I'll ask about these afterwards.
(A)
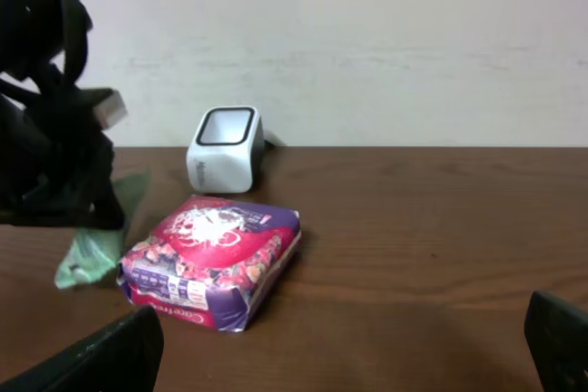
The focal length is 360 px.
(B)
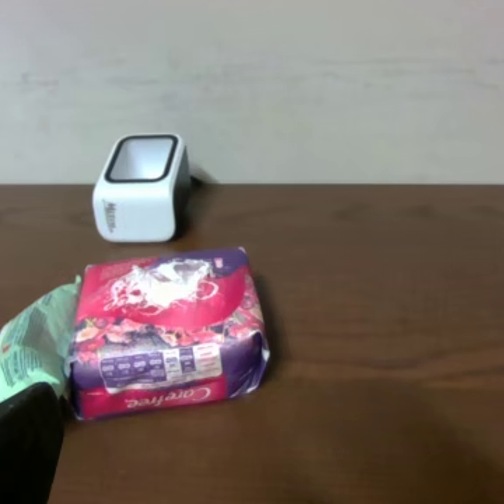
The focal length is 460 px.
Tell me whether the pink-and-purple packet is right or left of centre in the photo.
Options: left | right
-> left
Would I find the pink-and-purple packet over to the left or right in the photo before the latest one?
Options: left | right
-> left
